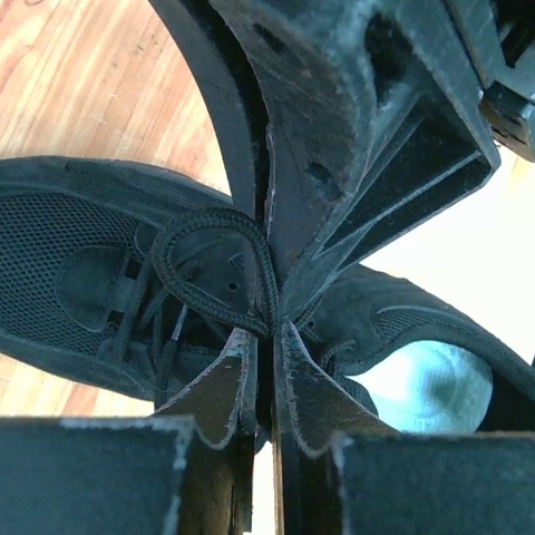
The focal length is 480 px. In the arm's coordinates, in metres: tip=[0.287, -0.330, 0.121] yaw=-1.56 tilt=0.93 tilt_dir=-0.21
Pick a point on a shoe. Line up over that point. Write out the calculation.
Shoe: at (25, 234)
Going straight down, the gripper lands at: (208, 305)
Error right in the picture ≈ -0.077 m
Error up in the picture ≈ 0.030 m
Picture right, in the arm's axes = (cos(yaw), sin(yaw)) = (cos(-1.56), sin(-1.56)) = (0.011, -1.000)
Picture up, in the arm's axes = (-sin(yaw), cos(yaw)) = (1.000, 0.011)
Move = error right * picture right + error up * picture up = -0.077 * (0.011, -1.000) + 0.030 * (1.000, 0.011) = (0.029, 0.077) m
Target = tip + move = (0.287, -0.330) + (0.029, 0.077) = (0.316, -0.253) m
Length of the move = sqrt(0.029^2 + 0.077^2) = 0.082 m
Lined up to begin with (within 0.02 m)? 0.082 >= 0.02, so no
